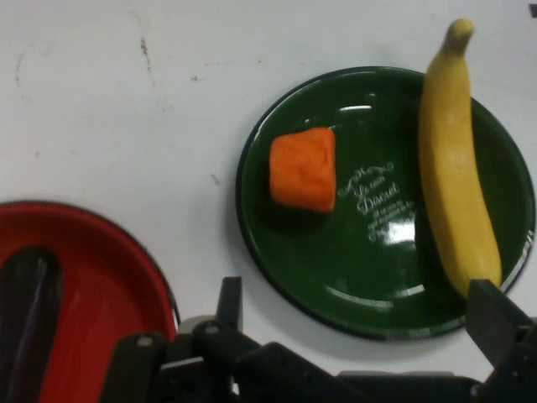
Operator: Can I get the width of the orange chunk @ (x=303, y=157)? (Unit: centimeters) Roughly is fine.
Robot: 5 centimeters
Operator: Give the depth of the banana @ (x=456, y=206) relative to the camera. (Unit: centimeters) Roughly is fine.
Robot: 36 centimeters
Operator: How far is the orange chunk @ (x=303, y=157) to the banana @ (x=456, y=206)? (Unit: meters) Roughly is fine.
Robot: 0.11 meters
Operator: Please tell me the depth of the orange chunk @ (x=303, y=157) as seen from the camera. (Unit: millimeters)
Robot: 369 millimeters
